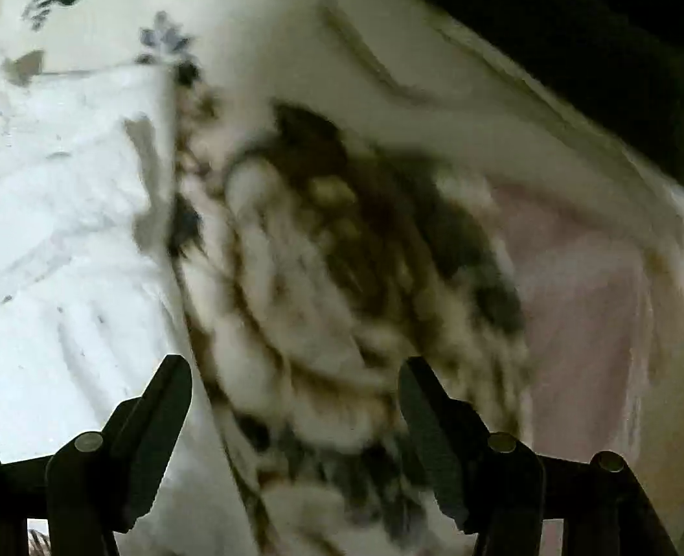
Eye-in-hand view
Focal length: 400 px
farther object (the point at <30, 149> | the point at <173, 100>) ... the point at <30, 149>
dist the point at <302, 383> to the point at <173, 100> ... 193 millimetres
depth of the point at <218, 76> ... 214 millimetres
